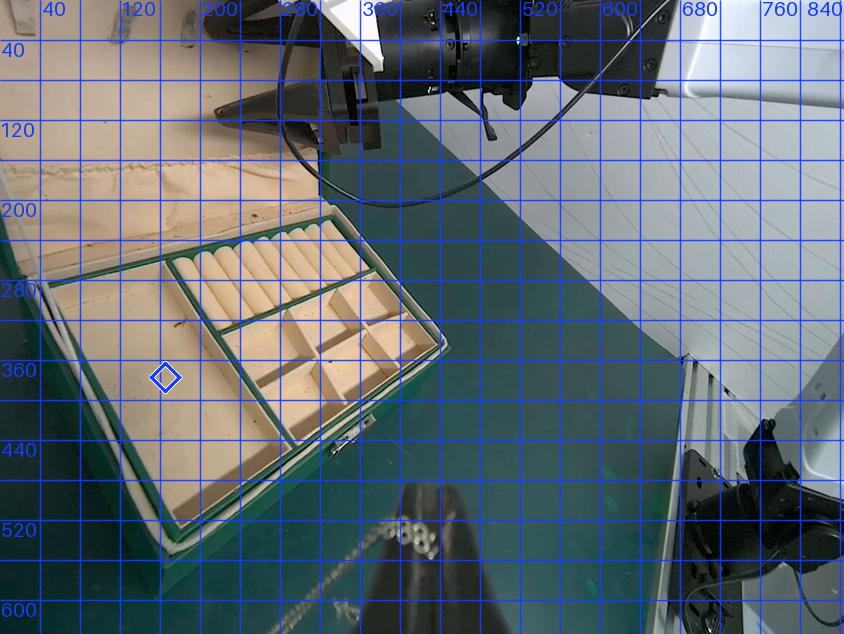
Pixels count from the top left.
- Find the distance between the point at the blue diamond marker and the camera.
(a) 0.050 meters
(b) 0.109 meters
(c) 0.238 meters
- c
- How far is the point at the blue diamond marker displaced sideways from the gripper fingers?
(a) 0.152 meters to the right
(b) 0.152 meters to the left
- b
